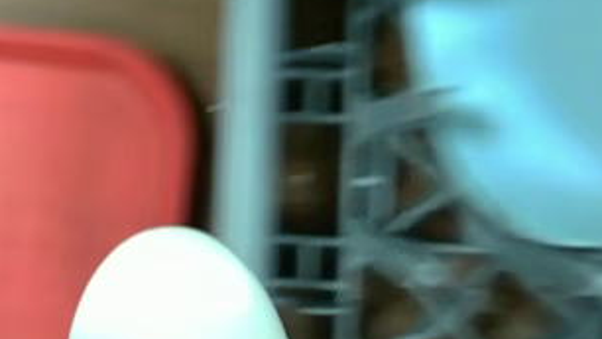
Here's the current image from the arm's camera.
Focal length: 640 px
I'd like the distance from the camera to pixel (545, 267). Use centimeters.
28.4 cm
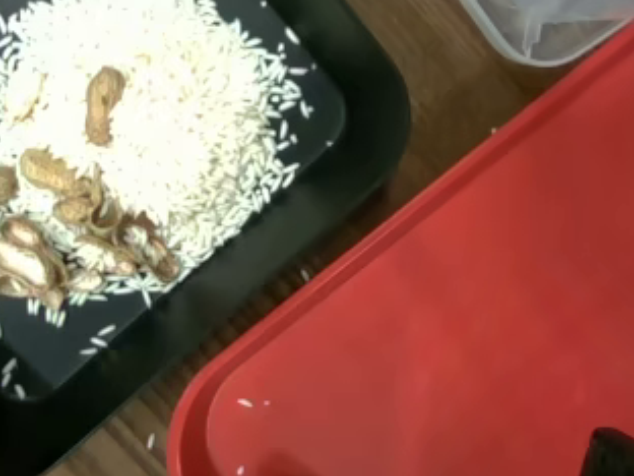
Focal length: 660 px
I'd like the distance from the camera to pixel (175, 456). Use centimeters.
24.5 cm
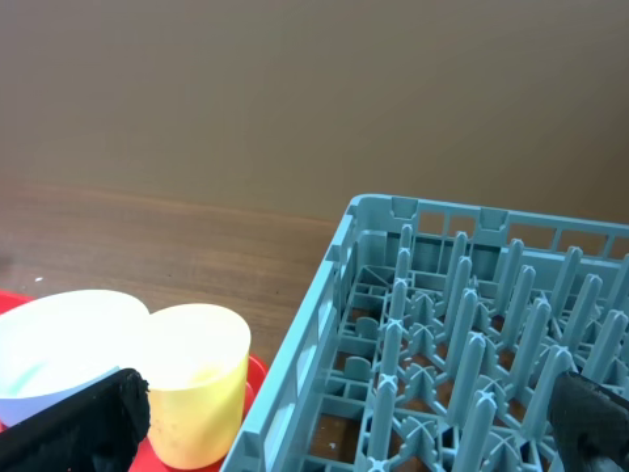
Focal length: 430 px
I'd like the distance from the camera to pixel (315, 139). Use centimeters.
60.6 cm
